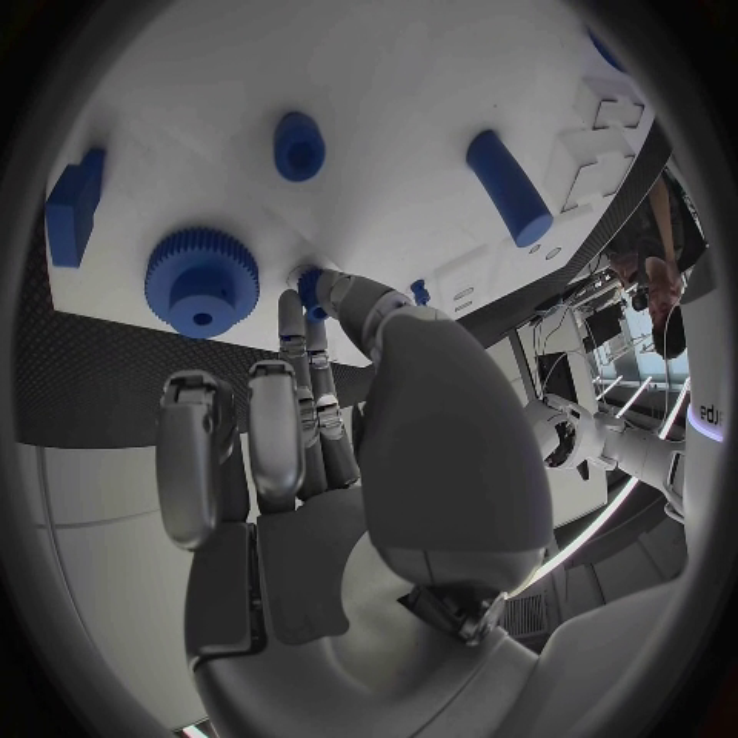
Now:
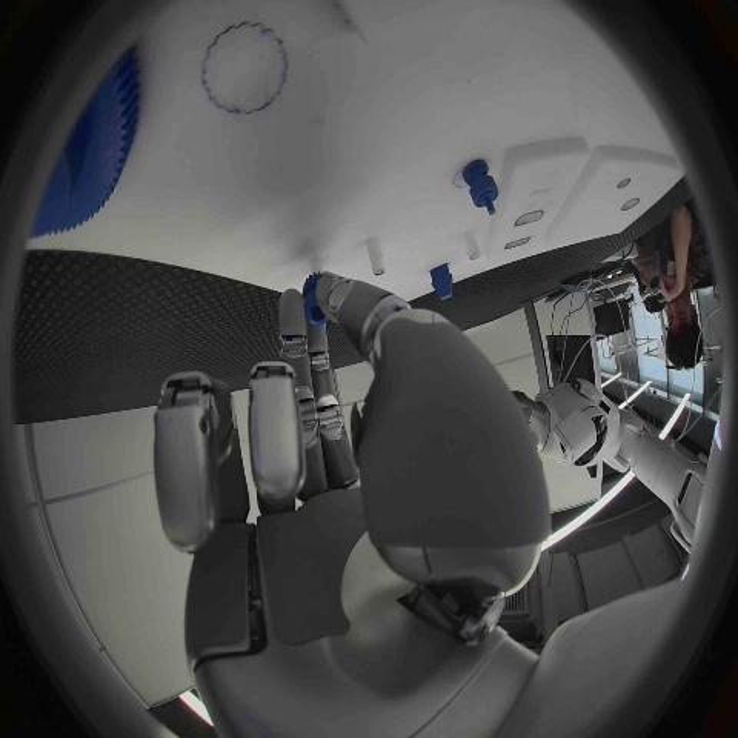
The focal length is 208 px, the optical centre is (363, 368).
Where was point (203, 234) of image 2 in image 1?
[273, 323]
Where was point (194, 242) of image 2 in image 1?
[266, 326]
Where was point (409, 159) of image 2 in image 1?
[387, 281]
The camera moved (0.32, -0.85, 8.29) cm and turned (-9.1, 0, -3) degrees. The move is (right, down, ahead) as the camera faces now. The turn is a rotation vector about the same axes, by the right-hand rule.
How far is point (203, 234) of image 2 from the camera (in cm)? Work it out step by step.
In image 1: (273, 323)
Lens distortion: too large to triangulate
Depth ≈ 7.4 cm
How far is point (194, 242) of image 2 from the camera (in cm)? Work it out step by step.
In image 1: (266, 326)
Lens distortion: too large to triangulate
Depth ≈ 7.5 cm
